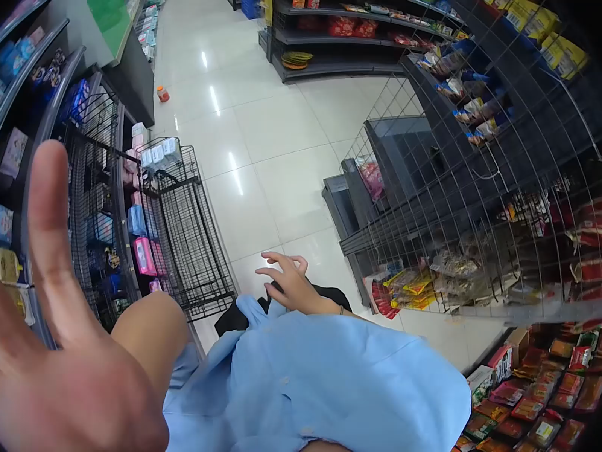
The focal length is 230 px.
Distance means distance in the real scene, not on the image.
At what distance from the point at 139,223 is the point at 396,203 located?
121.2 cm

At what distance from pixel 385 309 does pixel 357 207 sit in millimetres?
589

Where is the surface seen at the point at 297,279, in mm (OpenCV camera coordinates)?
(-6, 100, 423)

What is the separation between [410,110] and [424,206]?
0.286 m

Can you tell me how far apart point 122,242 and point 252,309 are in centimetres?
78.7

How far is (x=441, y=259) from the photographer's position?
2.367 feet

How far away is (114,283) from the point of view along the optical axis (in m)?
0.684

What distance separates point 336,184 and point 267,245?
58.0cm

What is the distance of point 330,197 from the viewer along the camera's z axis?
1442 mm

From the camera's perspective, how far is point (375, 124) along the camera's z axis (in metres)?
0.747

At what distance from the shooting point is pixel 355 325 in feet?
1.020

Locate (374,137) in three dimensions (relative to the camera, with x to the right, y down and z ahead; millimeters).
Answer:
(274, -328, 788)

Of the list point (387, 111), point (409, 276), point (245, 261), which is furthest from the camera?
point (245, 261)

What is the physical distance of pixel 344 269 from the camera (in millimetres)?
1491

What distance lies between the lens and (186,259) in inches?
41.43

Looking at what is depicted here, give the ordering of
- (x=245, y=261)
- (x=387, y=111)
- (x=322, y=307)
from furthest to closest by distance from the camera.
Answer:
1. (x=245, y=261)
2. (x=387, y=111)
3. (x=322, y=307)

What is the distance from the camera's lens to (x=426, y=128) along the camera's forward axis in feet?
1.737

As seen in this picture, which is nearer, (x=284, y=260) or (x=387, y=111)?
(x=284, y=260)

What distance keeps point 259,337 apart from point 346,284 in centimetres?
126.5

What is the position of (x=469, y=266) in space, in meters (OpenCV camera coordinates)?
(0.566, 0.127, 0.614)

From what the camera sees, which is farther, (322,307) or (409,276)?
(409,276)

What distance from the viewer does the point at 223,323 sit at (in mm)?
650

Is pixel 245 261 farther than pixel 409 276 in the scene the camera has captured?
Yes
